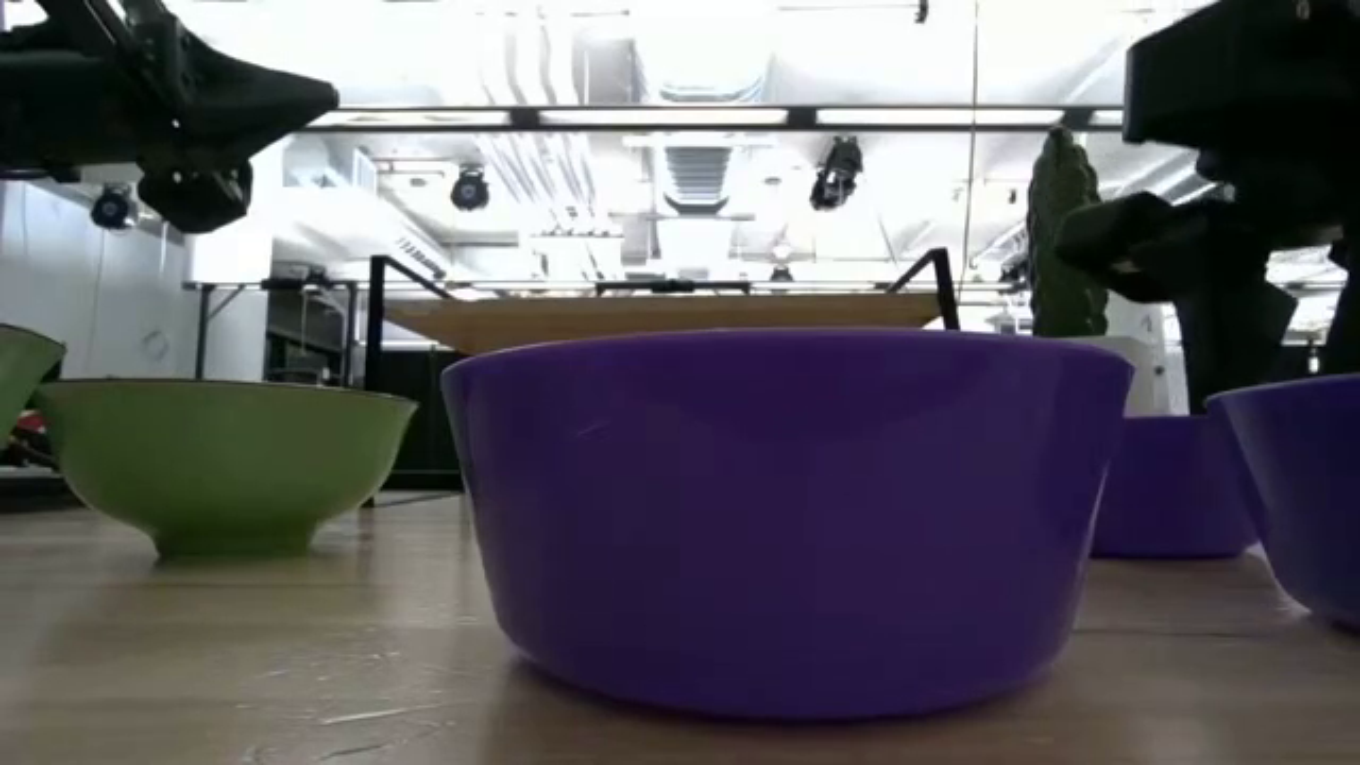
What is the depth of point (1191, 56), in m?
0.21
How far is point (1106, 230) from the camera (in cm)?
28.7
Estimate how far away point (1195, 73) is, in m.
0.21
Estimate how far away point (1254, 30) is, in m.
0.20
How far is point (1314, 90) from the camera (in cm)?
20.0
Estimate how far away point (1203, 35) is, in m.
0.21
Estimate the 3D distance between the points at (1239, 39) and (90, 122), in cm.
48.2
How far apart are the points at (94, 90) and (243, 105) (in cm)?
6.4
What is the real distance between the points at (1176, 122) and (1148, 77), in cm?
1.7
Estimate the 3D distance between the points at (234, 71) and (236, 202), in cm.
10.6
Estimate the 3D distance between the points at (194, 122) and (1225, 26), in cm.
44.0
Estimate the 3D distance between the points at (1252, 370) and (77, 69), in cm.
53.6
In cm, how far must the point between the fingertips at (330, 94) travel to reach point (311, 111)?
1.5
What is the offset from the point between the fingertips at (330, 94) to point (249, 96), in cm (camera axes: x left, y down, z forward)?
2.9, 1.3, -2.8
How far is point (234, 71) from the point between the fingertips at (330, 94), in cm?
4.7
